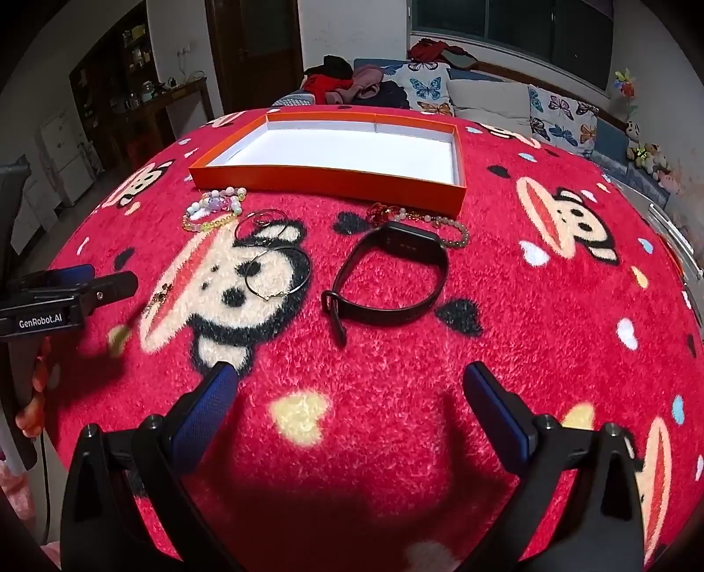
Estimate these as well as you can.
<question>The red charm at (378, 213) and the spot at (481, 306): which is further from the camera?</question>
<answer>the red charm at (378, 213)</answer>
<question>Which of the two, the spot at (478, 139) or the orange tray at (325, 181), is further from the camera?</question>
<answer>the spot at (478, 139)</answer>
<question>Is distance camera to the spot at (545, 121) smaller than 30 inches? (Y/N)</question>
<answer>N</answer>
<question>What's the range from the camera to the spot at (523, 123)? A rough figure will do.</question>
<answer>49 inches</answer>
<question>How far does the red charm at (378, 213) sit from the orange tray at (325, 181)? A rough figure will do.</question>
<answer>2 inches</answer>
